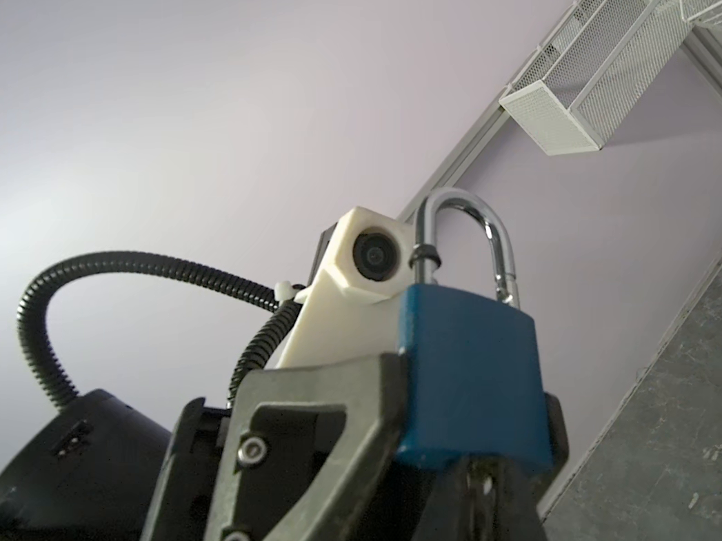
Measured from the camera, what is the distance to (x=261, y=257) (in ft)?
2.106

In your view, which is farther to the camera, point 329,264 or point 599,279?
point 599,279

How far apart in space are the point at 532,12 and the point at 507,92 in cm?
12.6

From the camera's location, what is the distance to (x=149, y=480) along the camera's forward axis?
21.9cm

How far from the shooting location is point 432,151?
24.30 inches

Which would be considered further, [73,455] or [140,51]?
[140,51]

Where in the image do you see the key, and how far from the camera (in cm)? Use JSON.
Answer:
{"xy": [478, 488], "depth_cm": 8.6}

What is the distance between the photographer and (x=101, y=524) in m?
0.207

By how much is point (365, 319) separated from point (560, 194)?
52.2 centimetres

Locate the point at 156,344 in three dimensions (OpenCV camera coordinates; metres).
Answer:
(-0.234, 0.079, 0.657)

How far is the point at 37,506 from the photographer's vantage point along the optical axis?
20.5 centimetres

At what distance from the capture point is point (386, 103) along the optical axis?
0.610 meters

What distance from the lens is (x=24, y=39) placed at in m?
0.616

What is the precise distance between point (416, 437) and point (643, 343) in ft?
2.243

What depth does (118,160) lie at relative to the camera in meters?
0.631

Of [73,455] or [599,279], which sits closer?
[73,455]

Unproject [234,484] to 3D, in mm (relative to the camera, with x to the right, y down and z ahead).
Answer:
(-30, 51, 139)

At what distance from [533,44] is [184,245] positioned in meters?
0.520
